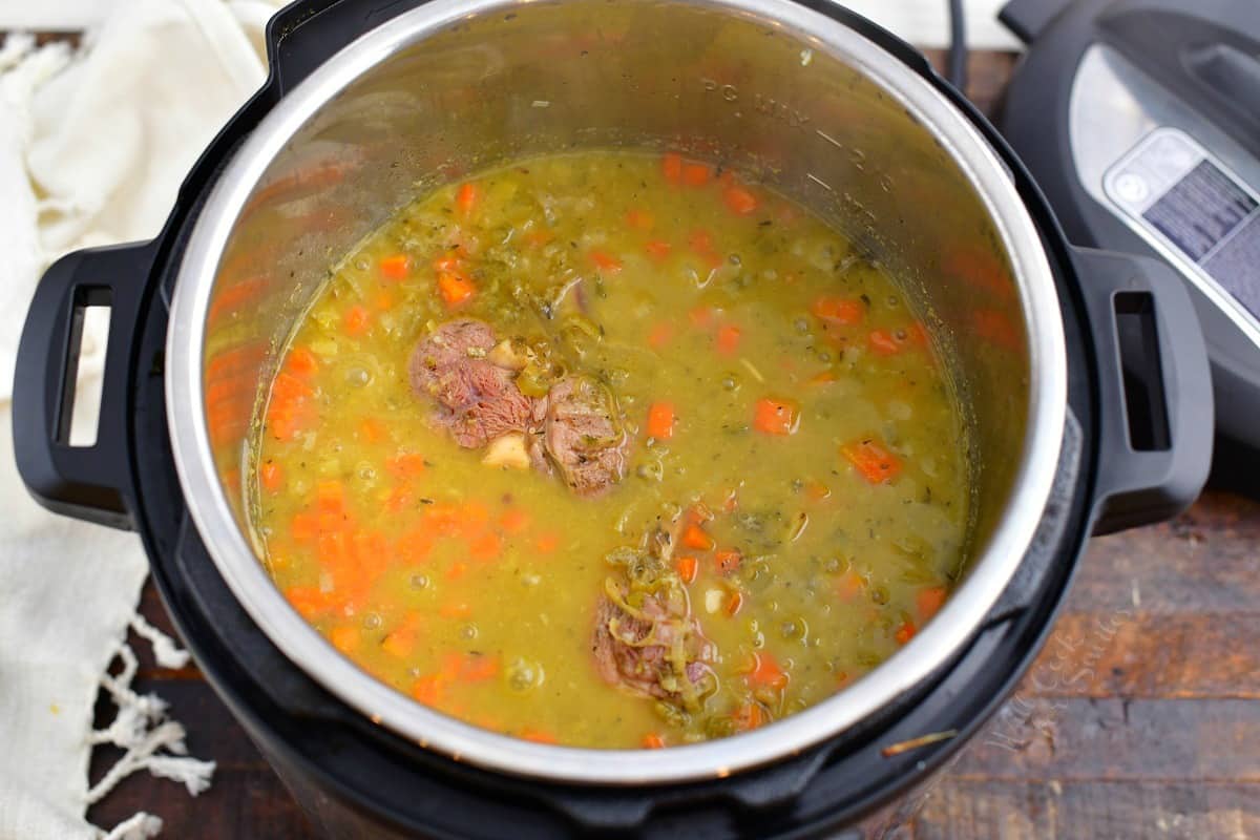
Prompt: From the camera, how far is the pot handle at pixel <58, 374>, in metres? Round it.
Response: I'd estimate 0.50 metres.

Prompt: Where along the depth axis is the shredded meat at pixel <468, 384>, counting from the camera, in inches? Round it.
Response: Around 23 inches.

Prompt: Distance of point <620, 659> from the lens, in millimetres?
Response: The camera is 542 millimetres from point <620, 659>.

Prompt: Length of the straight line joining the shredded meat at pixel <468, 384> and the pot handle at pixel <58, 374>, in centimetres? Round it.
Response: My estimate is 13 centimetres.

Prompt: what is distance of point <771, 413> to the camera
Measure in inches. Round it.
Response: That's 23 inches.

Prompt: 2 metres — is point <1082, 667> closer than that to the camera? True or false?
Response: true

